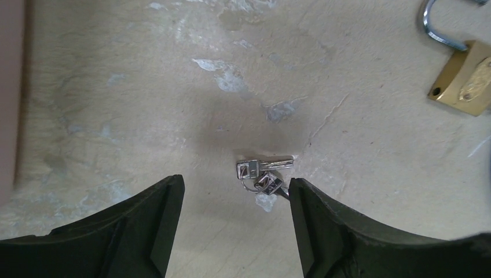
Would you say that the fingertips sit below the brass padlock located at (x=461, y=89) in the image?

Yes.

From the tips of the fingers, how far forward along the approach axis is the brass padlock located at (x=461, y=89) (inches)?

About 1.5in, forward only.

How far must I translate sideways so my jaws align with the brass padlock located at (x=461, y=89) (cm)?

About 13.4cm right, I think.

